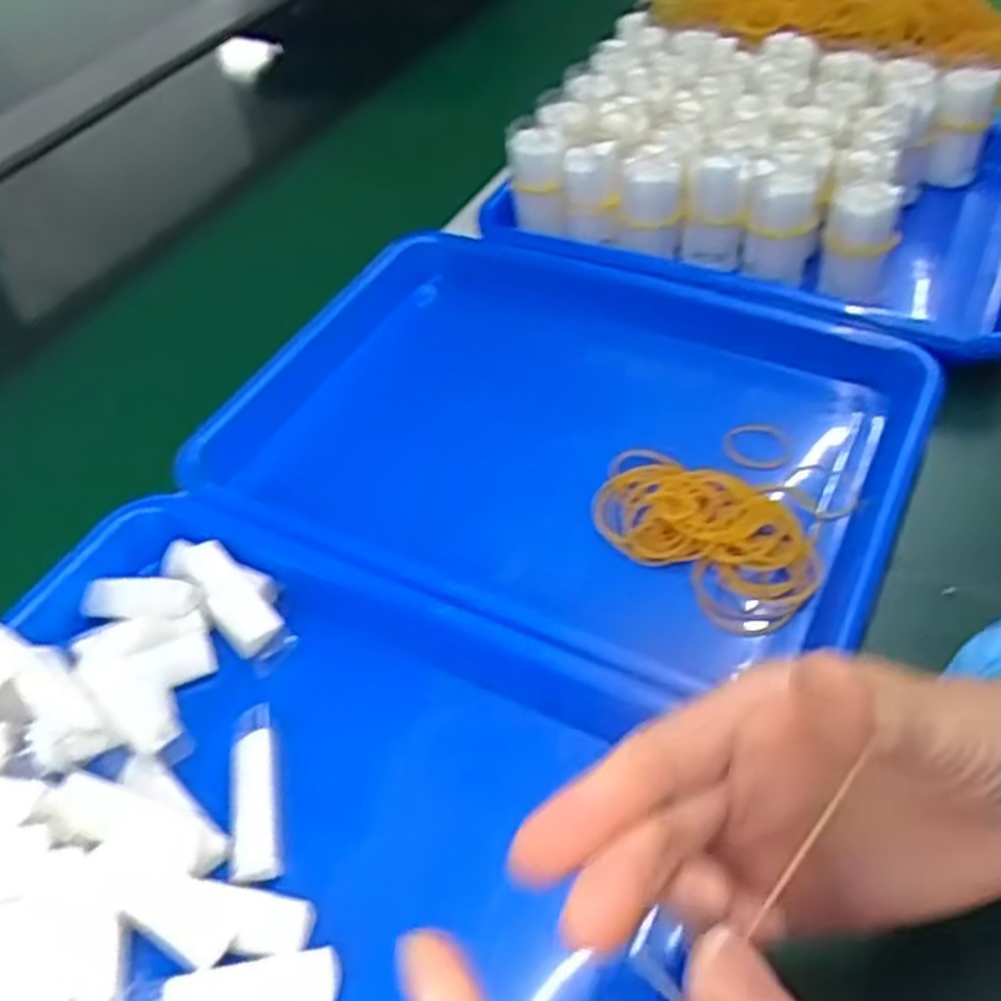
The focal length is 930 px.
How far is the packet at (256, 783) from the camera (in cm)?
36.1
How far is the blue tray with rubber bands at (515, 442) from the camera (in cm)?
49.8
